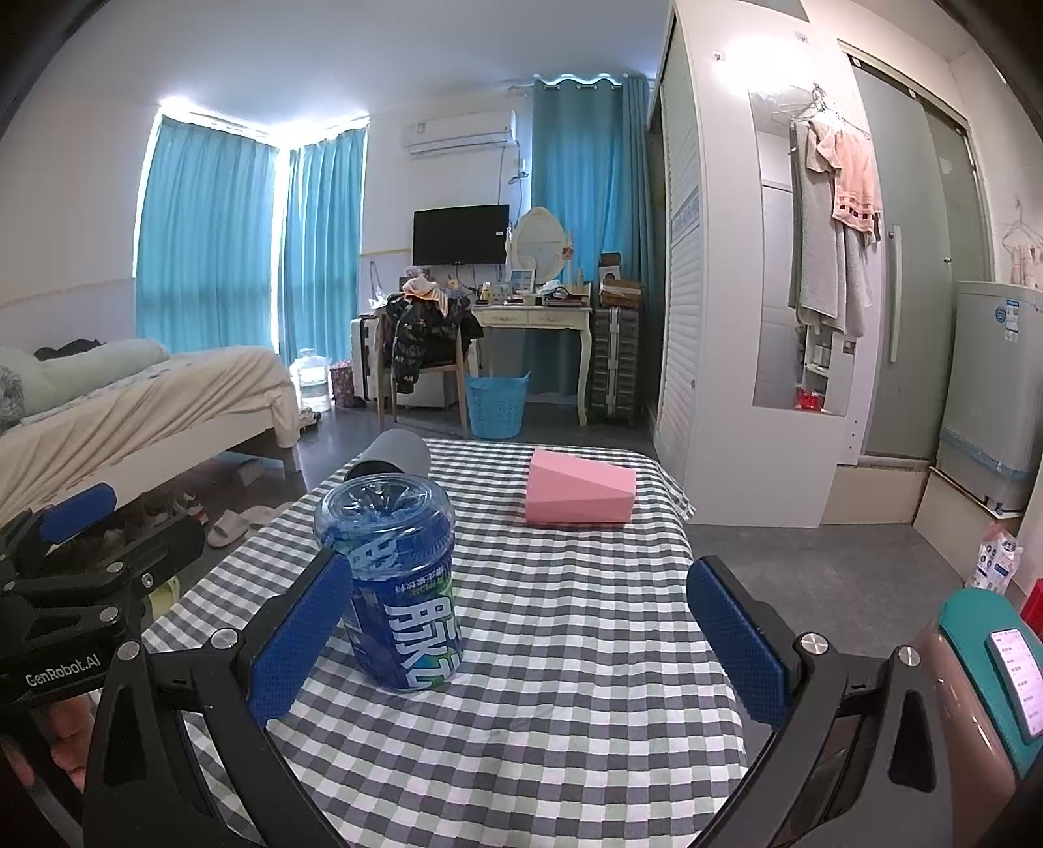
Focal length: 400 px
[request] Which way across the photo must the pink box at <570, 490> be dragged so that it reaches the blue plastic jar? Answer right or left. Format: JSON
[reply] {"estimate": "left"}
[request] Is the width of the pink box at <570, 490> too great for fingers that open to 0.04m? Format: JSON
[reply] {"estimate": true}
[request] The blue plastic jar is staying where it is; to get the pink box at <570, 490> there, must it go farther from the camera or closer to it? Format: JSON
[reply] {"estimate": "closer"}
